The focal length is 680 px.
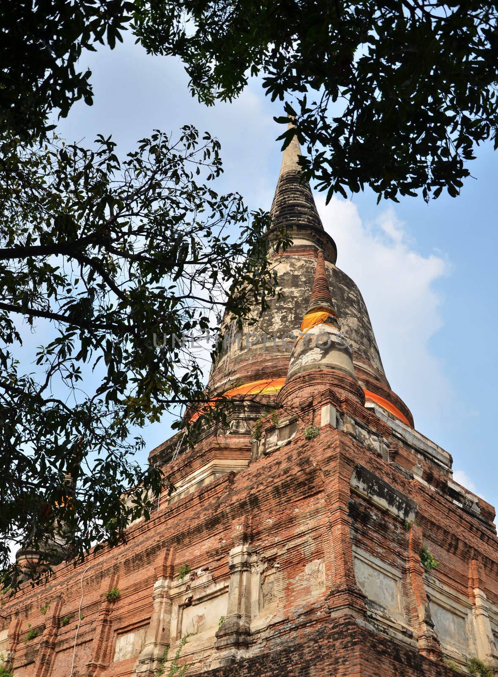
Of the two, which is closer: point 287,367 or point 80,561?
point 80,561

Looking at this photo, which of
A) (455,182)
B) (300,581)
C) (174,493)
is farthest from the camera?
(174,493)

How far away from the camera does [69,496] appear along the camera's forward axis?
7.60 meters

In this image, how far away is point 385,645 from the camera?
26.0 feet

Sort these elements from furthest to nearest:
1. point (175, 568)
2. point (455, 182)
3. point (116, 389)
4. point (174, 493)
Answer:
1. point (174, 493)
2. point (175, 568)
3. point (116, 389)
4. point (455, 182)

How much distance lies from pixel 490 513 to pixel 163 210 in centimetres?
1124

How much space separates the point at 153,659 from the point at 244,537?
2.40m

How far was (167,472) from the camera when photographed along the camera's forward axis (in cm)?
1511

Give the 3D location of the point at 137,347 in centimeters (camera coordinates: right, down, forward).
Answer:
(-120, 9, 728)

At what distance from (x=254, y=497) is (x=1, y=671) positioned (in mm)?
8084

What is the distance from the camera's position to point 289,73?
5836 millimetres

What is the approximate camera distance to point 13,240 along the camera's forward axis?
8.57m

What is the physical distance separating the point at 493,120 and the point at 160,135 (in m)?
4.07

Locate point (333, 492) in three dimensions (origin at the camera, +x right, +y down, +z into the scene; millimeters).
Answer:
(1152, 2099, 9234)

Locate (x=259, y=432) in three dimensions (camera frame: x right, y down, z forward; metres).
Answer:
(0.19, 1.62, 11.67)

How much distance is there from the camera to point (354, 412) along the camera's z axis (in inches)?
448

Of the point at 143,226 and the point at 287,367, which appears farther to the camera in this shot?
the point at 287,367

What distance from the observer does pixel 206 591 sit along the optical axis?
10.4 m

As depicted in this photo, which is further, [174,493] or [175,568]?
[174,493]

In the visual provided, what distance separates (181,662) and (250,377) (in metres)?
8.28

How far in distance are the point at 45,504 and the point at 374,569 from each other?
14.9 feet

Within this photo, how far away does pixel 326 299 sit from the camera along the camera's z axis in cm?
1469

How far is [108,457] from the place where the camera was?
7.41 meters
